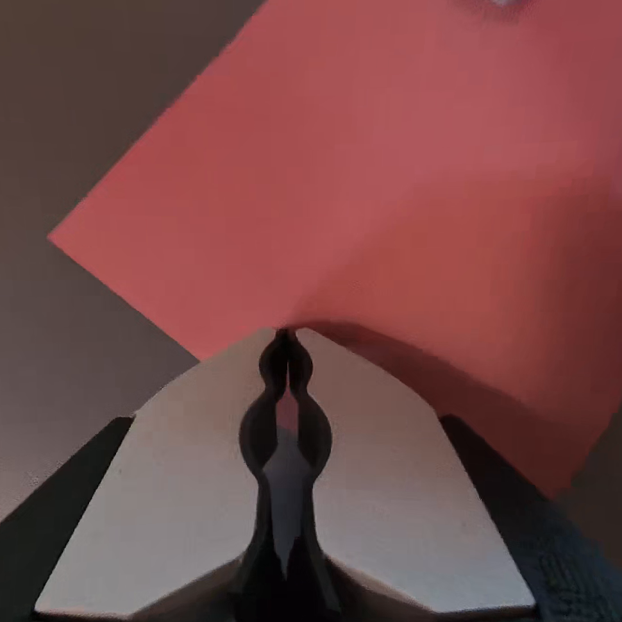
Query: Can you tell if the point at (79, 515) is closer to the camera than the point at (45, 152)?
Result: yes
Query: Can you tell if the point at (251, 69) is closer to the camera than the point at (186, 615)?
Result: no
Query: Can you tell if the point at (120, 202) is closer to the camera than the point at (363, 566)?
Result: no
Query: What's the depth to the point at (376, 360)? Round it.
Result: around 14 cm
